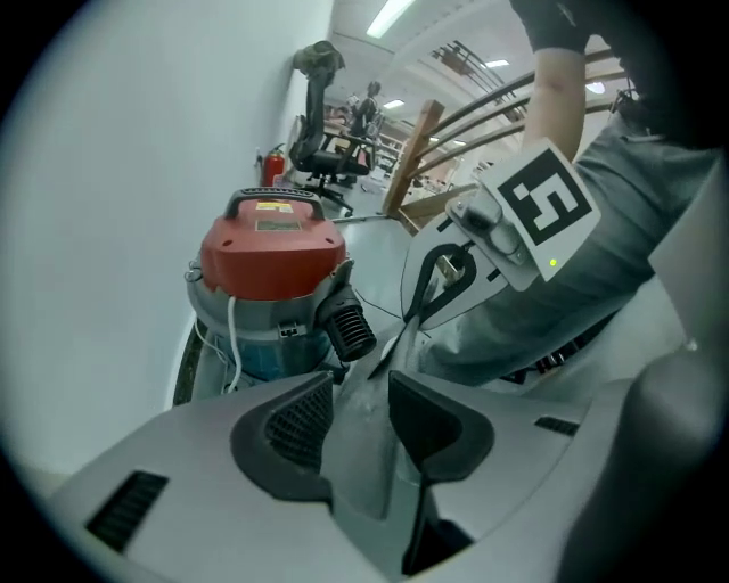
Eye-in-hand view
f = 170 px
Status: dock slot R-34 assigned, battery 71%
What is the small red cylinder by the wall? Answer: A fire extinguisher
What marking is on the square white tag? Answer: A black and white fiducial marker
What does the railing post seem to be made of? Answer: Wood
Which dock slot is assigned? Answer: R-34
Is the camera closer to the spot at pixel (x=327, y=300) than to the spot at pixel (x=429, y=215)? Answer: Yes
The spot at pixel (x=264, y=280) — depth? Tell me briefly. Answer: I'd say 18.8 cm.
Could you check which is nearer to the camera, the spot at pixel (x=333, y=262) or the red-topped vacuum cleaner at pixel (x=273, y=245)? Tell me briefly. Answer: Should be the red-topped vacuum cleaner at pixel (x=273, y=245).
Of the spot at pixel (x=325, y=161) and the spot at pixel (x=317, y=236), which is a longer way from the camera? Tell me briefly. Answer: My answer is the spot at pixel (x=325, y=161).
